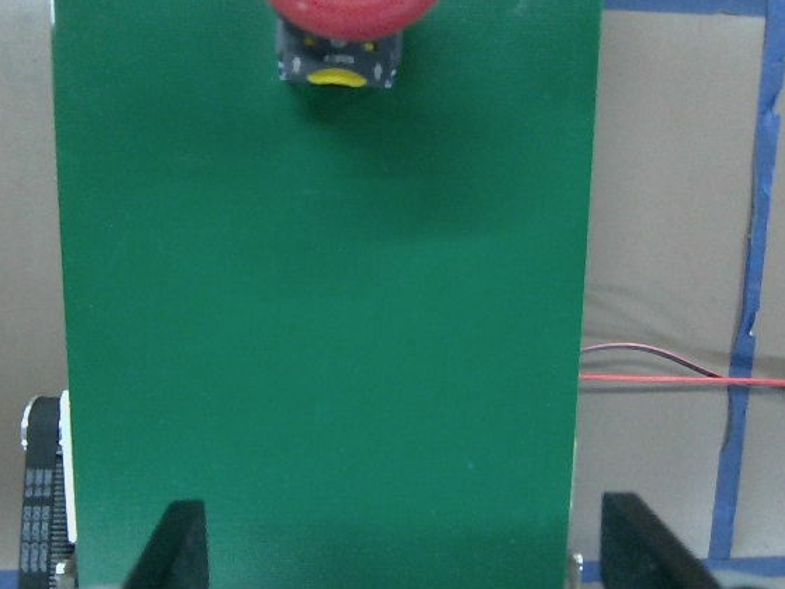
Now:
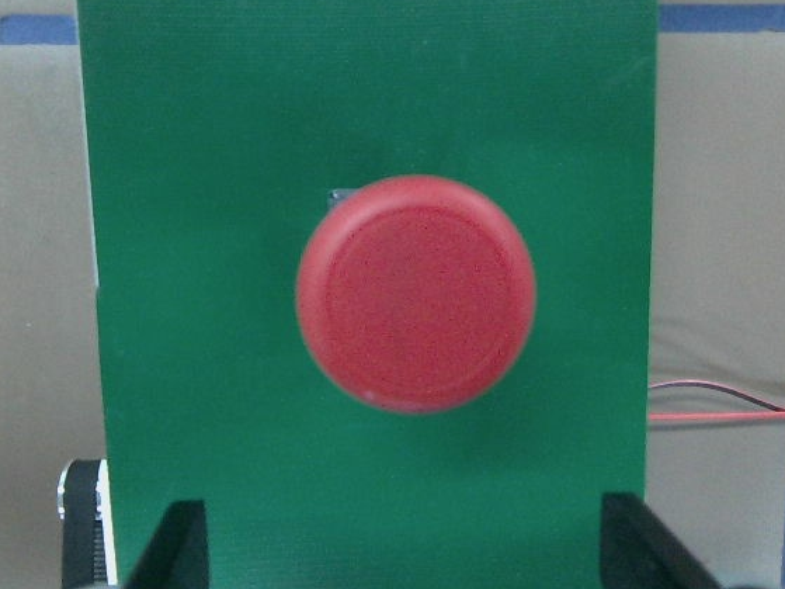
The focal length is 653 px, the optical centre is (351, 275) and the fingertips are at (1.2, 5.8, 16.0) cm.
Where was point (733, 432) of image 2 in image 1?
[671, 396]
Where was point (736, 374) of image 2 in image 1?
[676, 341]
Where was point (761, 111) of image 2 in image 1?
[710, 89]
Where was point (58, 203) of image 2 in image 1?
[29, 148]
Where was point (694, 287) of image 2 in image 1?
[637, 256]
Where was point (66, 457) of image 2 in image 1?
[30, 395]
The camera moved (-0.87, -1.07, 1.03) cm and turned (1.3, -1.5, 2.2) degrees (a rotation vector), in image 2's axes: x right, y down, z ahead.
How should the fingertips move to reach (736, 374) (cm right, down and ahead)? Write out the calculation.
In image 1: (676, 341)
Lens distortion: small
Without the rotation = (676, 341) rotated by (-1.3, 1.5, -2.2) degrees = (701, 344)
Shift in x = 701 - 736 = -35 px
Pixels from centre = 701 - 351 = 350 px
Depth = (focal length · move right - pixels from centre · move ahead) / shift = (653 · (-0.87) - 350 · 1.03) / (-35) = (-568.11 - 360.5) / (-35) = -928.61 / (-35) = 26.5 cm
Right of the camera = (x - centre x) · depth / focal length = (736 - 351) · 26.5 / 653 = 15.6 cm
Down from the camera = (y - centre y) · depth / focal length = (374 - 275) · 26.5 / 653 = 4.0 cm
Offset = (right, down, depth) - fingertips = (15.6, 4.0, 26.5) - (1.2, 5.8, 16.0) = (14.4, -1.8, 10.5) cm
Between the fingers? no
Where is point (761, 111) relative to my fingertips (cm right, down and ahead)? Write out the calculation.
In image 1: (710, 89)
Lens distortion: small
Without the rotation = (710, 89) rotated by (-1.3, 1.5, -2.2) degrees = (723, 88)
Shift in x = 723 - 761 = -38 px
Pixels from centre = 723 - 351 = 372 px
Depth = (focal length · move right - pixels from centre · move ahead) / shift = (653 · (-0.87) - 372 · 1.03) / (-38) = (-568.11 - 383.16) / (-38) = -951.27 / (-38) = 25.0 cm
Right of the camera = (x - centre x) · depth / focal length = (761 - 351) · 25.0 / 653 = 15.7 cm
Down from the camera = (y - centre y) · depth / focal length = (111 - 275) · 25.0 / 653 = -6.3 cm
Offset = (right, down, depth) - fingertips = (15.7, -6.3, 25.0) - (1.2, 5.8, 16.0) = (14.5, -12.1, 9.0) cm
Between the fingers? no
